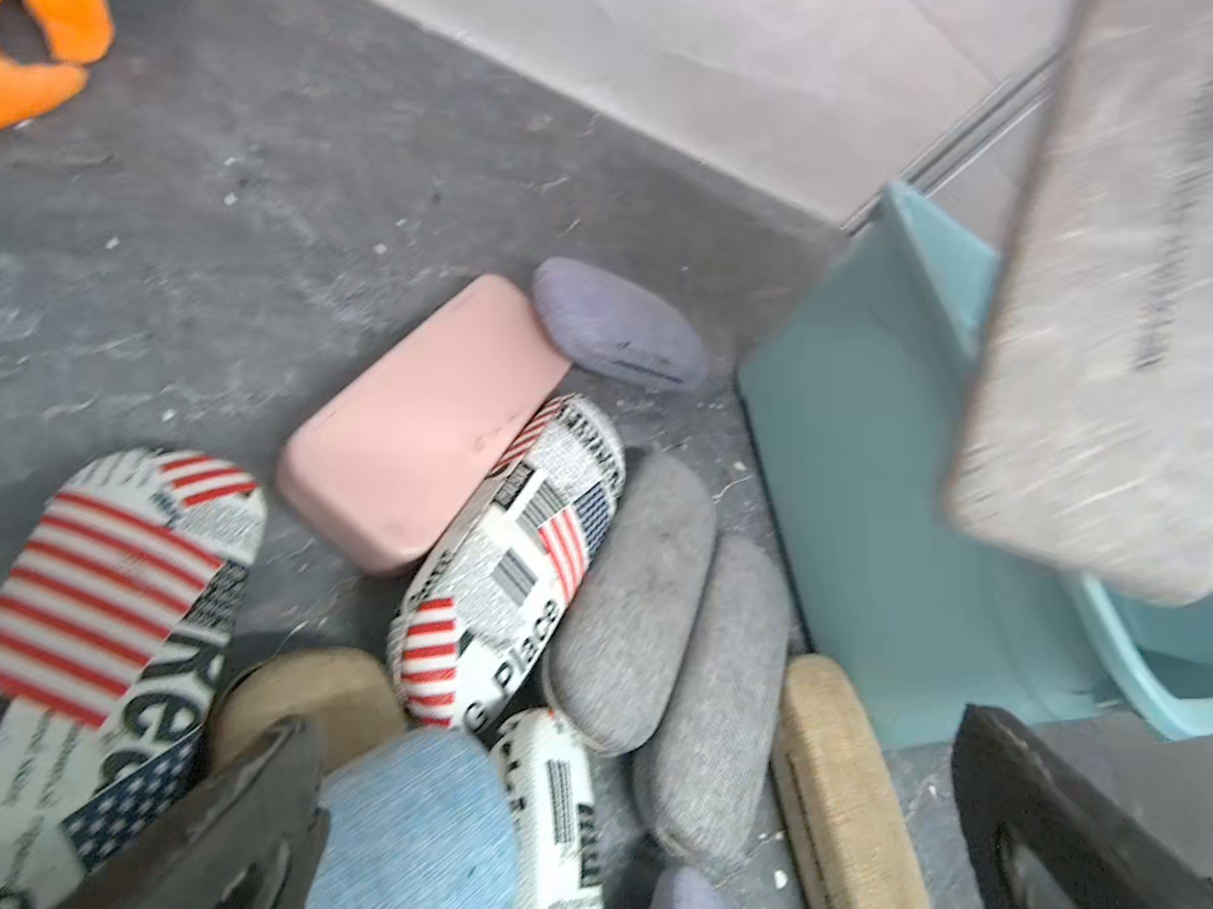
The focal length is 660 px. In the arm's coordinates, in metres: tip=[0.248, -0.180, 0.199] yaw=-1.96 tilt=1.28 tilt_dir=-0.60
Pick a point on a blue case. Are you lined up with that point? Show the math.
Blue case: at (407, 857)
Where the gripper would land if it went straight down: (361, 879)
Gap right in the picture ≈ 0.011 m
Gap up in the picture ≈ 0.005 m
Picture right, in the arm's axes = (cos(yaw), sin(yaw)) = (cos(-1.96), sin(-1.96)) = (-0.379, -0.925)
Picture up, in the arm's axes = (-sin(yaw), cos(yaw)) = (0.925, -0.379)
Move = gap right × picture right + gap up × picture up = 0.011 × (-0.379, -0.925) + 0.005 × (0.925, -0.379) = (0.000, -0.012) m
New position = tip + move = (0.248, -0.180) + (0.000, -0.012) = (0.248, -0.192) m
Distance to move = √(0.000² + (-0.012)²) = 0.012 m
Lined up (within 0.02 m)? 0.012 < 0.02, so yes
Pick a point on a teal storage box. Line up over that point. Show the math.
Teal storage box: at (878, 474)
Where the gripper would land if it went straight down: (361, 879)
Gap right in the picture ≈ 0.239 m
Gap up in the picture ≈ 0.203 m
Picture right, in the arm's axes = (cos(yaw), sin(yaw)) = (cos(-1.96), sin(-1.96)) = (-0.379, -0.925)
Picture up, in the arm's axes = (-sin(yaw), cos(yaw)) = (0.925, -0.379)
Move = gap right × picture right + gap up × picture up = 0.239 × (-0.379, -0.925) + 0.203 × (0.925, -0.379) = (0.097, -0.298) m
New position = tip + move = (0.248, -0.180) + (0.097, -0.298) = (0.345, -0.478) m
Distance to move = √(0.097² + (-0.298)²) = 0.313 m
Lined up before the move (within 0.02 m)? 0.313 ≥ 0.02, so no
